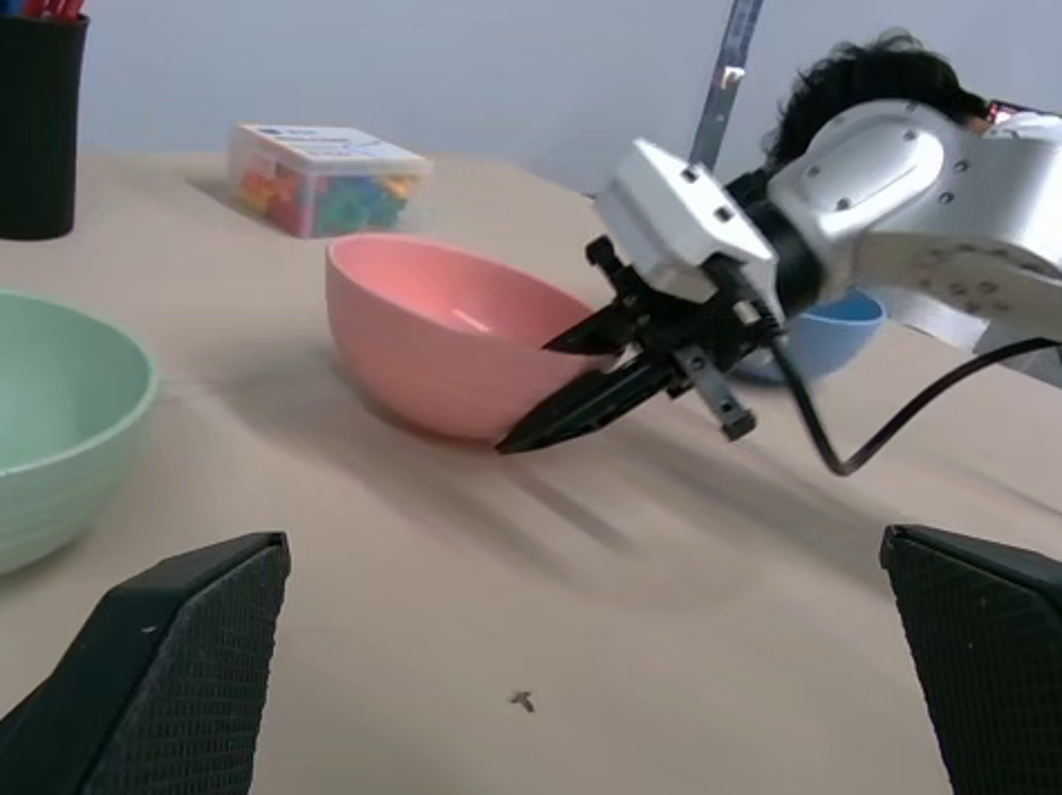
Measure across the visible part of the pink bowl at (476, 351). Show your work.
Actual span ≈ 10.9 cm
Opposite edges: (326, 302), (568, 382)
Span in the image = √((568 - 326)² + (382 - 302)²) = 255 px
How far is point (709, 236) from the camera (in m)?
0.292
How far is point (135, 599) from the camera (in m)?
0.076
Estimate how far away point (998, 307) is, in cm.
32.8
